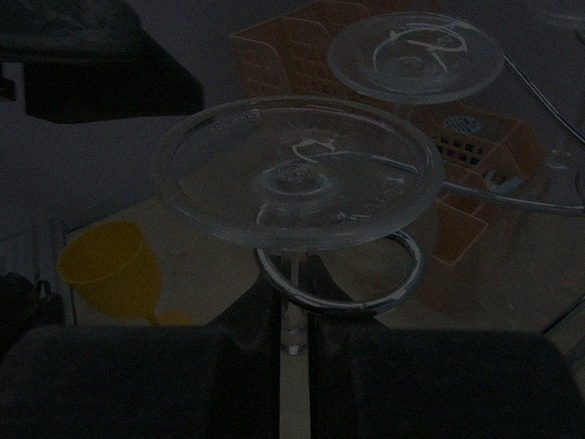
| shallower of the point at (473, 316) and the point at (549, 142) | point at (473, 316) |
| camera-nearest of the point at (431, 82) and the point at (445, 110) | point at (431, 82) |
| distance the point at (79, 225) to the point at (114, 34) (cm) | 71 |
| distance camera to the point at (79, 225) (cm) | 68 |
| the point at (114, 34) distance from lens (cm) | 9 |
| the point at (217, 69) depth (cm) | 65 |
